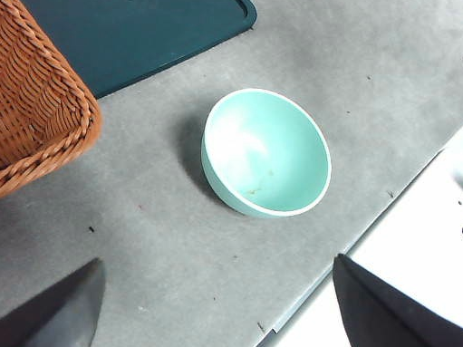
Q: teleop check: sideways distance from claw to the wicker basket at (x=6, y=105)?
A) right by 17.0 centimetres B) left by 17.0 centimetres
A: B
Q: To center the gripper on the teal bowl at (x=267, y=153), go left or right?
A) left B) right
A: B
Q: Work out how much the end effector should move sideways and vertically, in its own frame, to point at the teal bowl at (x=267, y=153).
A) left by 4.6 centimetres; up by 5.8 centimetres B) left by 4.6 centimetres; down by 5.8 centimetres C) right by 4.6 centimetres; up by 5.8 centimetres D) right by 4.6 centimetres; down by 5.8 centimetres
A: D
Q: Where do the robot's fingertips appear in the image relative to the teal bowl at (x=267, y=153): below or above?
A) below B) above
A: A
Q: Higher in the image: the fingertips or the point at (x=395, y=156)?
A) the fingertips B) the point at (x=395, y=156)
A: B
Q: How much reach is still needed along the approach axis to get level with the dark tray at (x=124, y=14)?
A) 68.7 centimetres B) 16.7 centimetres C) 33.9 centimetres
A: C
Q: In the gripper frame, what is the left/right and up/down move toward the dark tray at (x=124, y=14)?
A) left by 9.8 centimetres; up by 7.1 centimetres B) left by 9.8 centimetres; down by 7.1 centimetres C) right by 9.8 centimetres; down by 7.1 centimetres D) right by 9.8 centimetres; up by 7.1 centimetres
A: A
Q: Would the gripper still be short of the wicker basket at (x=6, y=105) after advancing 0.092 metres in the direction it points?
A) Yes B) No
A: A
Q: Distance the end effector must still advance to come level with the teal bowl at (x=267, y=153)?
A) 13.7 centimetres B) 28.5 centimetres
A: B
